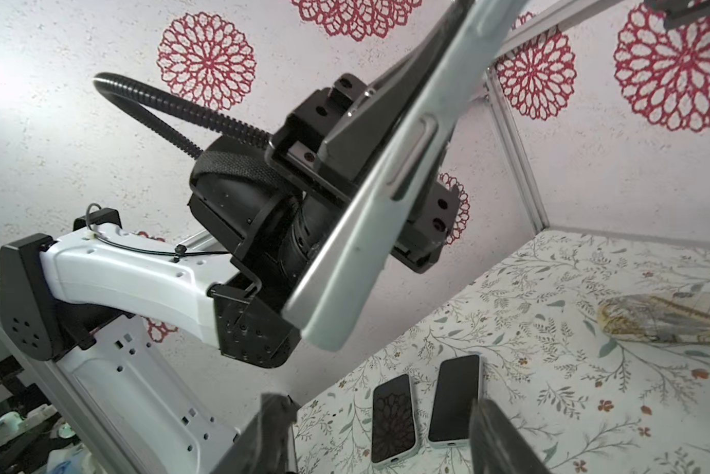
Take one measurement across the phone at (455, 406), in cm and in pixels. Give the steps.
Actual span ≈ 14.1 cm
Opposite edges: (449, 446), (464, 355)
Span in the image = √((464 − 449)² + (446 − 355)²) = 92 px
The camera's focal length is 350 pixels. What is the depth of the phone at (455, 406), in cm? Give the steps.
Depth = focal length × actual span / span in the image = 350 × 14.1 / 92 = 53.6 cm
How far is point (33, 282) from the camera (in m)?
0.315
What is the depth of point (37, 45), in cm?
57.1
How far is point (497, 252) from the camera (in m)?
0.895
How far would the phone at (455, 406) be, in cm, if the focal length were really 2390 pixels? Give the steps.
Depth = focal length × actual span / span in the image = 2390 × 14.1 / 92 = 366.3 cm
